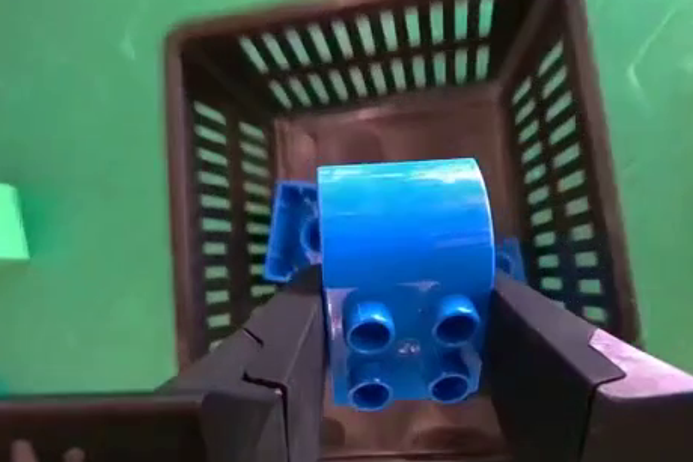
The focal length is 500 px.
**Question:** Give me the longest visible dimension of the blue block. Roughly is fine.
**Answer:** Roughly 46 millimetres.

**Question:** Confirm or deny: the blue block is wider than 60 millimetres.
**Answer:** No.

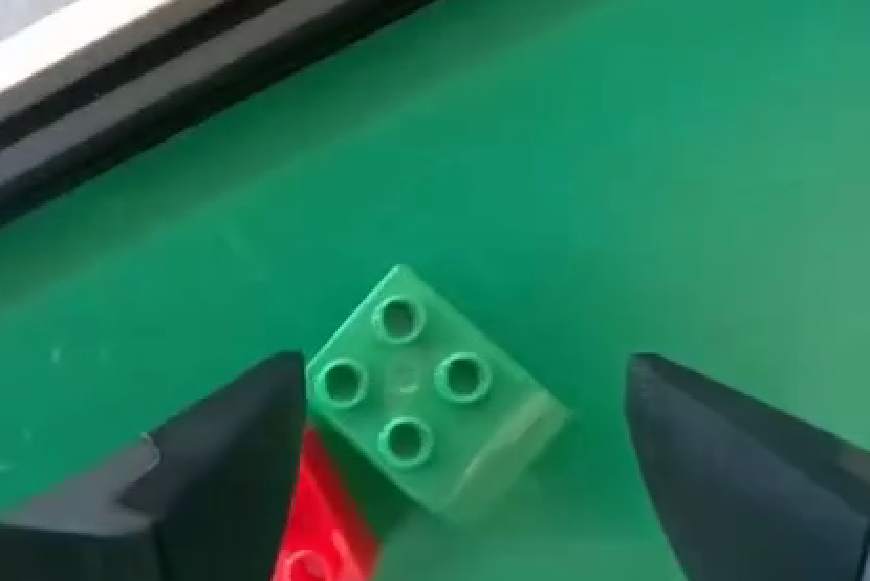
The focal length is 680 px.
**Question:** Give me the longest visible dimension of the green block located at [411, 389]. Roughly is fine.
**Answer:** Roughly 46 millimetres.

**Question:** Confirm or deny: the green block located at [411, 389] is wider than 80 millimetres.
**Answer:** No.

